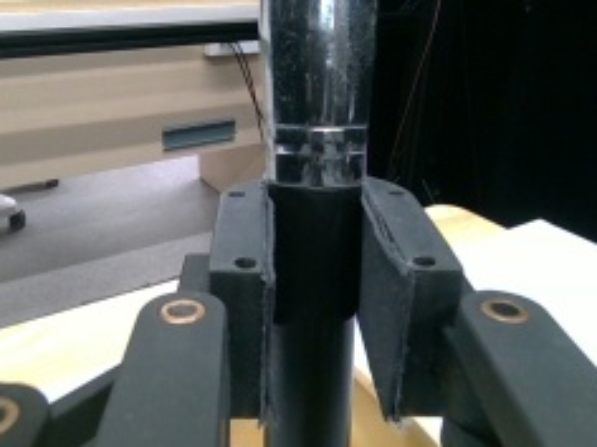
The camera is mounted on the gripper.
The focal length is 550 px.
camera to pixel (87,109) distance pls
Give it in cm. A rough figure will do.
126 cm.
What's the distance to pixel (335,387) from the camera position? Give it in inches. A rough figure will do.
4 in.
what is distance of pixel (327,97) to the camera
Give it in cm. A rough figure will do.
9 cm.
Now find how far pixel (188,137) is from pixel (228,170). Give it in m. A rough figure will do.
0.48 m.
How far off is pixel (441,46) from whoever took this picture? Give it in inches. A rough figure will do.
50 in.
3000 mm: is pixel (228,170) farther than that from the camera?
No.
